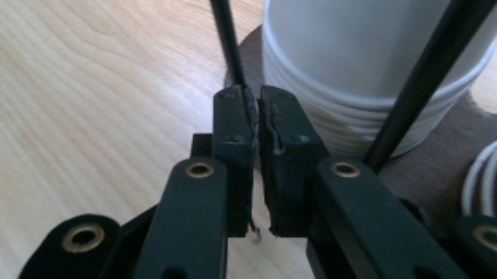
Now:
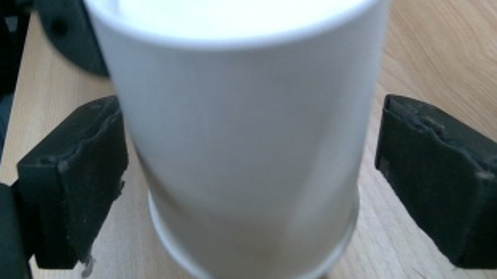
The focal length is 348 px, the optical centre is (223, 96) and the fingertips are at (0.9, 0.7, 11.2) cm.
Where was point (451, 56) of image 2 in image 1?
[155, 13]
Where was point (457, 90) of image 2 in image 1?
[165, 41]
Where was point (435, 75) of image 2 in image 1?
[146, 36]
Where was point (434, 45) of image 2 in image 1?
[139, 8]
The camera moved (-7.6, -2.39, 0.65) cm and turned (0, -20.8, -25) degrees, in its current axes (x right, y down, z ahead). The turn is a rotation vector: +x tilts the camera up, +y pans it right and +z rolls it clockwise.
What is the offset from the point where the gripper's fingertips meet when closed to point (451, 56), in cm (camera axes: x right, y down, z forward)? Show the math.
Same point in image 1: (155, 13)
Lens distortion: small
With the camera's turn undone = (155, 13) rotated by (0, 20.8, 25) degrees = (321, 18)
Parallax in x = 321 - 451 = -130 px
Pixels from centre = 321 - 223 = 98 px
Depth = (focal length * move right - pixels from centre * move ahead) / parallax = (348 * (-7.6) - 98 * 0.65) / (-130) = (-2644.8 - 63.7) / (-130) = -2708.5 / (-130) = 20.8 cm
Right of the camera: about 13.8 cm
Down from the camera: about -2.4 cm
From the fingertips = (right, down, depth) - fingertips = (13.8, -2.4, 20.8) - (0.9, 0.7, 11.2) = (12.9, -3.1, 9.6) cm
Between the fingers? no
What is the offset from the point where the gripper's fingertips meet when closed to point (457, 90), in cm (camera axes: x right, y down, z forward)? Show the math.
Same point in image 1: (165, 41)
Lens distortion: small
With the camera's turn undone = (165, 41) rotated by (0, 20.8, 25) degrees = (318, 48)
Parallax in x = 318 - 457 = -139 px
Pixels from centre = 318 - 223 = 95 px
Depth = (focal length * move right - pixels from centre * move ahead) / parallax = (348 * (-7.6) - 95 * 0.65) / (-139) = (-2644.8 - 61.75) / (-139) = -2706.55 / (-139) = 19.5 cm
Right of the camera: about 13.3 cm
Down from the camera: about -0.4 cm
From the fingertips = (right, down, depth) - fingertips = (13.3, -0.4, 19.5) - (0.9, 0.7, 11.2) = (12.4, -1.1, 8.3) cm
Between the fingers? no
